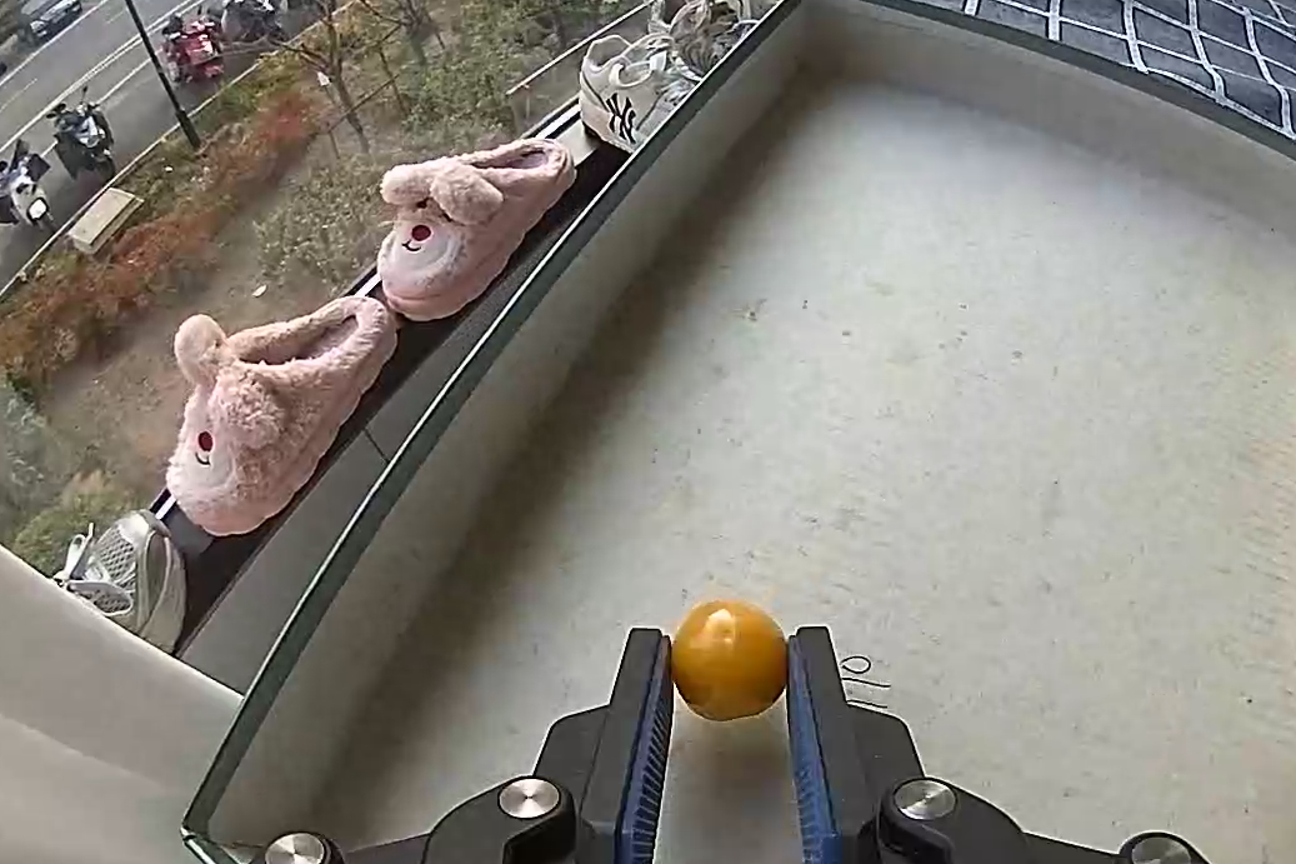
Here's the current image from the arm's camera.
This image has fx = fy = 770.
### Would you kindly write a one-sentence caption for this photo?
A gripper holds a shiny orange ball above a pale surface, beside a ledge of shoes and fluffy slippers overlooking a street.

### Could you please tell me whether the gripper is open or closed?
Partly open, with an object between its jaws

### Not the length, the width: how wide is the small round orange tomato @ (726, 659)? (in cm) A rough figure will do.
2cm

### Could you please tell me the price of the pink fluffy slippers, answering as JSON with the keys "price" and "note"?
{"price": null, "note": "Sorry, the price can't be told from the photo."}

### The shallow white tray @ (974, 375) or the small round orange tomato @ (726, 659): which one is farther away from the camera?
the shallow white tray

